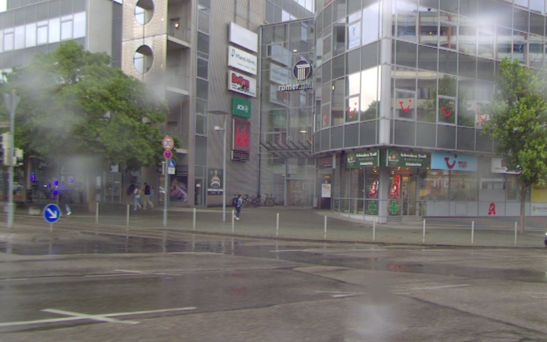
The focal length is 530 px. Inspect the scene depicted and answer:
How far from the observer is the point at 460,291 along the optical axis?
7.99 m

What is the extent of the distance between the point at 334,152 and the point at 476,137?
347 inches

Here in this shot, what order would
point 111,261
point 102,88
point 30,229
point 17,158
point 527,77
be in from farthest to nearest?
point 102,88
point 527,77
point 17,158
point 30,229
point 111,261

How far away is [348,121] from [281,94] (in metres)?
16.9

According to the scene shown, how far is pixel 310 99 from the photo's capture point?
3845 cm

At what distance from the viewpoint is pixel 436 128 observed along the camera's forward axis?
30817mm

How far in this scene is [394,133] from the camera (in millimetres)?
29218

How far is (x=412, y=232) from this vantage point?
2311 centimetres

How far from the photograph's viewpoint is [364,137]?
29938 mm

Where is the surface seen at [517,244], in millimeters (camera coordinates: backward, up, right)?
(-21047, -2874, 9988)

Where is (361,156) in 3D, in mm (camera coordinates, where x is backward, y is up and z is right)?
(-30761, 829, 5168)

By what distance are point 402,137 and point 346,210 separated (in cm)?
686

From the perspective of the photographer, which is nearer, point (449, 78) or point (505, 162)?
point (505, 162)

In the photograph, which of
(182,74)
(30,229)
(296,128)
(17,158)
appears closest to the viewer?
(30,229)

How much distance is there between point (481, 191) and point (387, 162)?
8.07 m

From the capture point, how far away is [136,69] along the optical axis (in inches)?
1582

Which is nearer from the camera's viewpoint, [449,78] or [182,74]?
[449,78]

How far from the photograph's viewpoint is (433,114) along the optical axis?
30.4 m

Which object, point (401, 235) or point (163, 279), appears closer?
point (401, 235)

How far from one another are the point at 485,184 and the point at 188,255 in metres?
28.3

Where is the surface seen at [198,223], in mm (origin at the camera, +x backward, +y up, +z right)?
(-23239, -2257, -3282)

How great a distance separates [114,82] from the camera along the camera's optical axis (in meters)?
33.5

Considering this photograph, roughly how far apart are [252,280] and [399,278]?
130 feet
